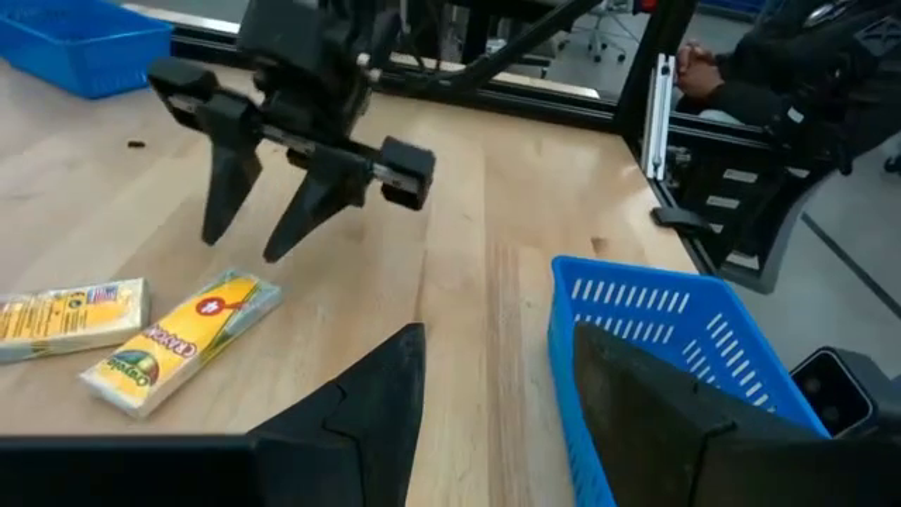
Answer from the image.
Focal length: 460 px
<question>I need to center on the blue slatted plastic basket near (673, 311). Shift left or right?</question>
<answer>right</answer>
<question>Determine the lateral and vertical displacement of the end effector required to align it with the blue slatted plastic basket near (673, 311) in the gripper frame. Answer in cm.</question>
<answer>right 12.6, down 7.3</answer>
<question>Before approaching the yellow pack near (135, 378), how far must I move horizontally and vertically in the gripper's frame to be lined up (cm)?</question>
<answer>left 15.8, down 6.8</answer>
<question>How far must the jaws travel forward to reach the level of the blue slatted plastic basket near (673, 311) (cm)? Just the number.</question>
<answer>15.9</answer>
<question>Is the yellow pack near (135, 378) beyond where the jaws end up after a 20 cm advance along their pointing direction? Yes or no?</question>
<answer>no</answer>
